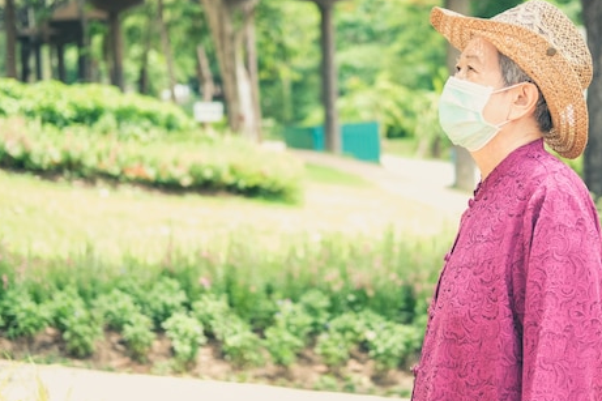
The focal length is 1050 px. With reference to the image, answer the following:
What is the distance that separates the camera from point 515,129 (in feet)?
9.10

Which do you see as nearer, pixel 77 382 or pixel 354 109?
pixel 77 382

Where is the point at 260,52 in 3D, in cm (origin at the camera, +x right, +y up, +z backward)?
(-136, 496, -3541)

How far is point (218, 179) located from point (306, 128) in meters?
21.2

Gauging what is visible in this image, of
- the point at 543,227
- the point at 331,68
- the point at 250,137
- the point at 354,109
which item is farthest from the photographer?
the point at 354,109

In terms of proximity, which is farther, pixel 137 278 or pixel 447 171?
pixel 447 171

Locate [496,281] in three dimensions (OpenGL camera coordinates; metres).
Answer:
(0.49, -0.20, -2.61)

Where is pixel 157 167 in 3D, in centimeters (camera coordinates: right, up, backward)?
(-188, 43, -1386)

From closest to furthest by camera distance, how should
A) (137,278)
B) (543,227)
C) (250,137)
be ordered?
(543,227) < (137,278) < (250,137)

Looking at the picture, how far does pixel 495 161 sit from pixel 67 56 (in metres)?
55.1

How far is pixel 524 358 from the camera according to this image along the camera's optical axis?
255cm

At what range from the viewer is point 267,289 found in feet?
26.9

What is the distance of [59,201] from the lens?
39.1ft

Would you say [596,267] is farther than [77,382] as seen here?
No

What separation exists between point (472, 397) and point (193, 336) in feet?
16.1

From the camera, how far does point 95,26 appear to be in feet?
125

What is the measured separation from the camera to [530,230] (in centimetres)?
257

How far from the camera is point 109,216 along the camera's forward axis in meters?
11.9

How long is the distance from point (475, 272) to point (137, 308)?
17.4 feet

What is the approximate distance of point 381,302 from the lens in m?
7.94

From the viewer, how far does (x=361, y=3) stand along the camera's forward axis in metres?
49.9

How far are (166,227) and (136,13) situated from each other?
28116 mm

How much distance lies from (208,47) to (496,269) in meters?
38.3
